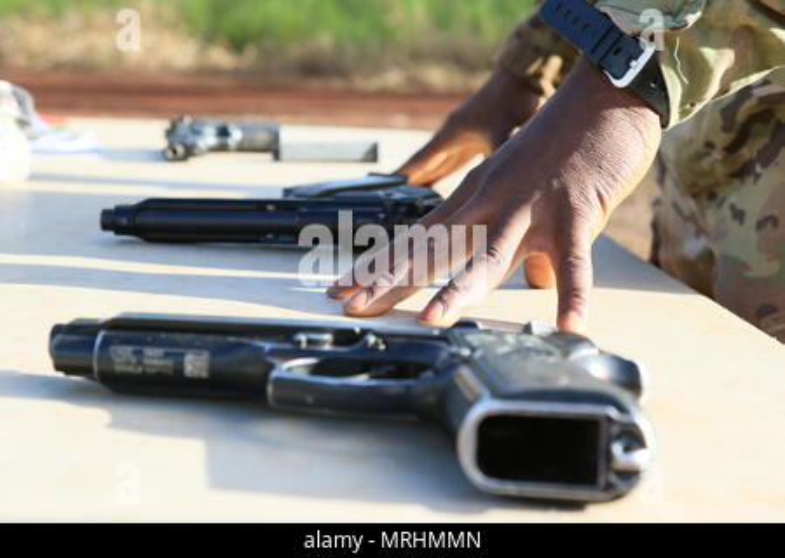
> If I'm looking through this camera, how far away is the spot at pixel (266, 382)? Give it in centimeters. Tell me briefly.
Roughly 64.7 cm.
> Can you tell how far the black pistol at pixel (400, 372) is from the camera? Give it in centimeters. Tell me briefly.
64.6 cm or so.
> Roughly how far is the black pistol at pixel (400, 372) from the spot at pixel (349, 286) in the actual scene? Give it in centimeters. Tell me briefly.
roughly 16.2 cm
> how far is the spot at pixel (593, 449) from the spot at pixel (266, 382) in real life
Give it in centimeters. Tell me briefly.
approx 12.4 cm
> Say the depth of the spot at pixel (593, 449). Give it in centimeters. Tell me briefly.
Depth: 59.4 cm.
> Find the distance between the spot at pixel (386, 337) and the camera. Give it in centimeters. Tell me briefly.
Roughly 65.4 cm from the viewpoint.
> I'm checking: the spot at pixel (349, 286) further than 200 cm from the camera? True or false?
False.
